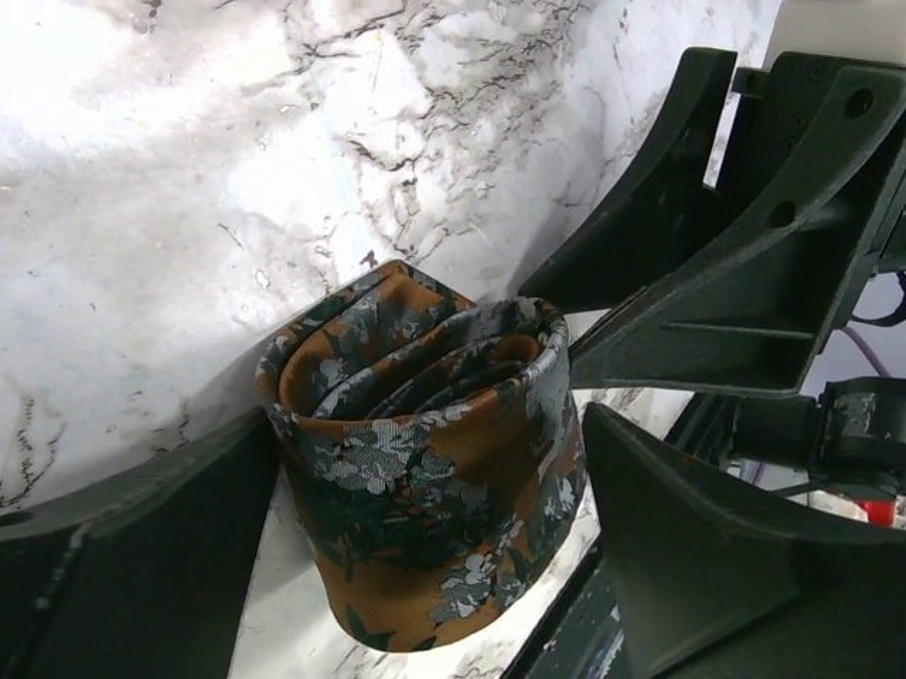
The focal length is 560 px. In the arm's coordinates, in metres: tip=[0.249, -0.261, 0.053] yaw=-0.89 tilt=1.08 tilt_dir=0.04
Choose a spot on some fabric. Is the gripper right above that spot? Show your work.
Fabric: at (473, 484)
Spot straight below the gripper: (432, 416)
Offset right in the image ≈ -0.008 m, after correcting for the viewing angle (in raw pixels, the point is right of the landing spot)
Offset up in the image ≈ -0.012 m
Image right, in the arm's axes = (cos(yaw), sin(yaw)) = (cos(-0.89), sin(-0.89)) = (0.629, -0.777)
Image up, in the arm's axes = (-sin(yaw), cos(yaw)) = (0.777, 0.629)
Move = offset right × image right + offset up × image up = -0.008 × (0.629, -0.777) + (-0.012) × (0.777, 0.629) = (-0.014, -0.001) m
New position = tip + move = (0.249, -0.261) + (-0.014, -0.001) = (0.235, -0.262) m
Length of the move = √((-0.014)² + (-0.001)²) = 0.014 m
Lined up (within 0.02 m)? 0.014 < 0.02, so yes
